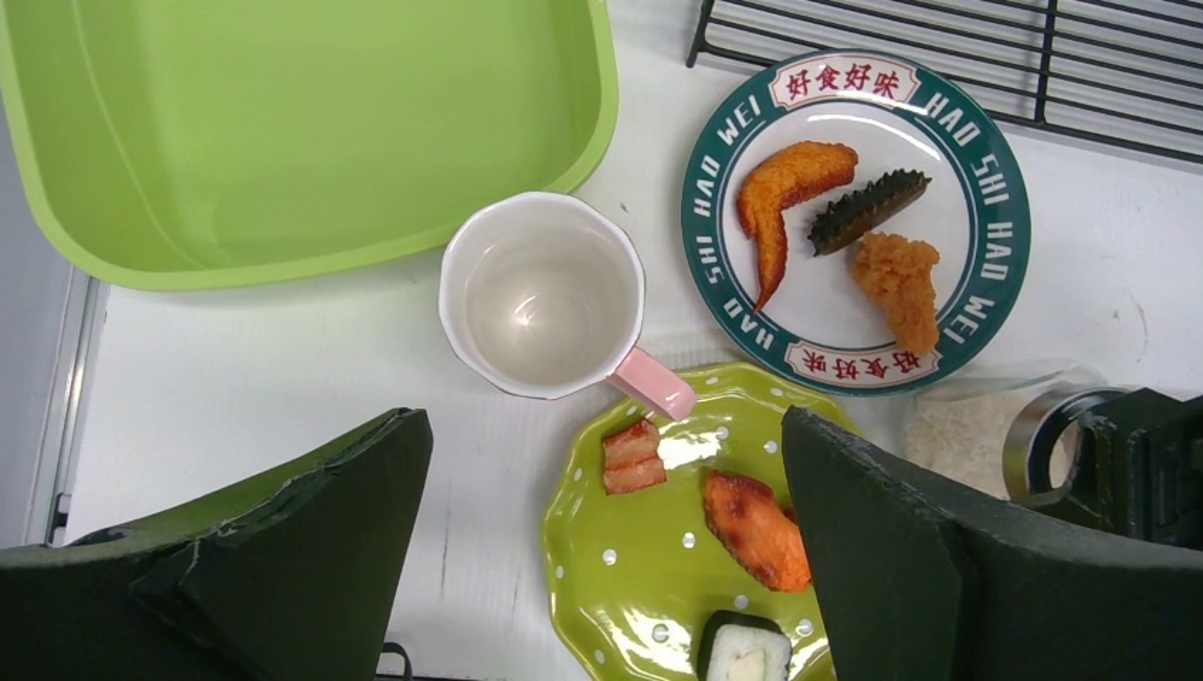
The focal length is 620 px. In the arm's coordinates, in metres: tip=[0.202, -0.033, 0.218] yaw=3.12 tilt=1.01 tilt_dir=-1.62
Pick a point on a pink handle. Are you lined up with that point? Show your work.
Pink handle: pixel (644, 379)
Spot straight below the gripper: (593, 425)
Gap right in the picture ~ 0.020 m
Gap up in the picture ~ 0.018 m
Picture right, in the arm's axes = (cos(yaw), sin(yaw)) = (cos(3.12), sin(3.12)) = (-1.000, 0.022)
Picture up, in the arm's axes = (-sin(yaw), cos(yaw)) = (-0.022, -1.000)
Move = gap right * picture right + gap up * picture up = 0.020 * (-1.000, 0.022) + 0.018 * (-0.022, -1.000) = (-0.020, -0.018) m
Goal = tip + move = (0.202, -0.033) + (-0.020, -0.018) = (0.182, -0.051) m
Distance to move = sqrt((-0.020)**2 + (-0.018)**2) = 0.027 m
Lined up (within 0.02 m)? 0.027 >= 0.02, so no
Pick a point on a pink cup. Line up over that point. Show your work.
Pink cup: pixel (541, 287)
Spot straight below the gripper: (593, 425)
Gap right in the picture ~ -0.030 m
Gap up in the picture ~ 0.075 m
Picture right, in the arm's axes = (cos(yaw), sin(yaw)) = (cos(3.12), sin(3.12)) = (-1.000, 0.022)
Picture up, in the arm's axes = (-sin(yaw), cos(yaw)) = (-0.022, -1.000)
Move = gap right * picture right + gap up * picture up = -0.030 * (-1.000, 0.022) + 0.075 * (-0.022, -1.000) = (0.028, -0.076) m
Goal = tip + move = (0.202, -0.033) + (0.028, -0.076) = (0.230, -0.109) m
Distance to move = sqrt(0.028**2 + (-0.076)**2) = 0.081 m
Lined up already (within 0.02 m)? 0.081 >= 0.02, so no
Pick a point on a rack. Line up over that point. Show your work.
Rack: pixel (1080, 70)
Spot straight below the gripper: (593, 425)
Gap right in the picture ~ 0.304 m
Gap up in the picture ~ 0.221 m
Picture right, in the arm's axes = (cos(yaw), sin(yaw)) = (cos(3.12), sin(3.12)) = (-1.000, 0.022)
Picture up, in the arm's axes = (-sin(yaw), cos(yaw)) = (-0.022, -1.000)
Move = gap right * picture right + gap up * picture up = 0.304 * (-1.000, 0.022) + 0.221 * (-0.022, -1.000) = (-0.309, -0.214) m
Goal = tip + move = (0.202, -0.033) + (-0.309, -0.214) = (-0.107, -0.247) m
Distance to move = sqrt((-0.309)**2 + (-0.214)**2) = 0.376 m
Lined up already (within 0.02 m)? 0.376 >= 0.02, so no
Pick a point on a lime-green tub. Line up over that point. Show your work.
Lime-green tub: pixel (264, 141)
Spot straight below the gripper: (593, 425)
Gap right in the picture ~ -0.199 m
Gap up in the picture ~ 0.168 m
Picture right, in the arm's axes = (cos(yaw), sin(yaw)) = (cos(3.12), sin(3.12)) = (-1.000, 0.022)
Picture up, in the arm's axes = (-sin(yaw), cos(yaw)) = (-0.022, -1.000)
Move = gap right * picture right + gap up * picture up = -0.199 * (-1.000, 0.022) + 0.168 * (-0.022, -1.000) = (0.195, -0.172) m
Goal = tip + move = (0.202, -0.033) + (0.195, -0.172) = (0.397, -0.205) m
Distance to move = sqrt(0.195**2 + (-0.172)**2) = 0.260 m
Lined up already (within 0.02 m)? 0.260 >= 0.02, so no
